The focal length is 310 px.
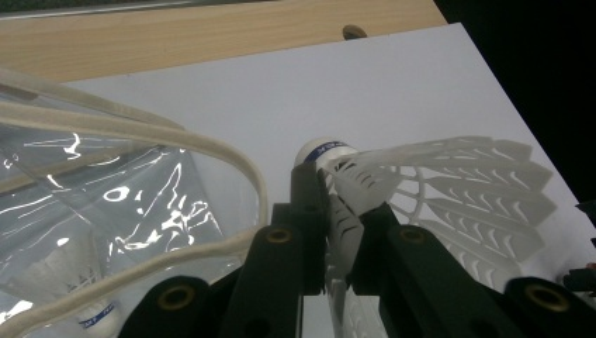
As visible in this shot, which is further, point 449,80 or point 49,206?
point 449,80

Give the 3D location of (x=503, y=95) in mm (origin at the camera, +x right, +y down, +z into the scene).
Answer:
(383, -138, 564)

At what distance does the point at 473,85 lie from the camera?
0.542 meters

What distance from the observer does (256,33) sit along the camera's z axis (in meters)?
0.437

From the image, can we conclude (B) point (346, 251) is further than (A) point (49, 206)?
No

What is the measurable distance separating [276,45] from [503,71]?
53.9 centimetres

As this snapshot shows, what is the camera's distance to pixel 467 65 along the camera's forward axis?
0.555 m

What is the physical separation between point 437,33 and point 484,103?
15.4cm

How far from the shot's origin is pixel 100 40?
35.2 centimetres

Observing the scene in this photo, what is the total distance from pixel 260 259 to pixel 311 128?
335 millimetres

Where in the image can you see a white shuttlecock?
[457,183]

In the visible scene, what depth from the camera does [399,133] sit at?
44.2cm

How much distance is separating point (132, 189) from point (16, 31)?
0.220m

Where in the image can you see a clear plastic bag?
[125,183]

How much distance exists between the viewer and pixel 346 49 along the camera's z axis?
459mm

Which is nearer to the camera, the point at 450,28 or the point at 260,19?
the point at 260,19

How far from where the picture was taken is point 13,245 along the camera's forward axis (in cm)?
25.0

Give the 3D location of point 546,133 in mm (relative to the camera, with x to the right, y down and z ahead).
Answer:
(521, -76, 636)

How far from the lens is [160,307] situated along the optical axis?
5.4 cm
